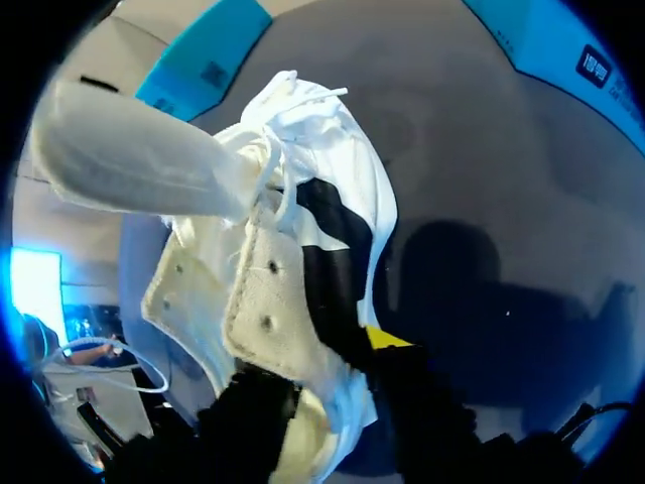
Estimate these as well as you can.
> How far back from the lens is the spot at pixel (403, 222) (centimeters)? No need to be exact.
The depth is 14cm.
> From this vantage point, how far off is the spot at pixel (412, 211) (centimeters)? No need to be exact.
14cm from the camera.
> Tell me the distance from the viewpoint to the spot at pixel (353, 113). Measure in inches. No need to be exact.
Looks like 6in.
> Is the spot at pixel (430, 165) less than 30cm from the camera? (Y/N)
Y
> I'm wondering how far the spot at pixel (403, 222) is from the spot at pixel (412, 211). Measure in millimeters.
Around 10mm, point to point.
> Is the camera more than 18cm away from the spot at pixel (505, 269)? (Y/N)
N
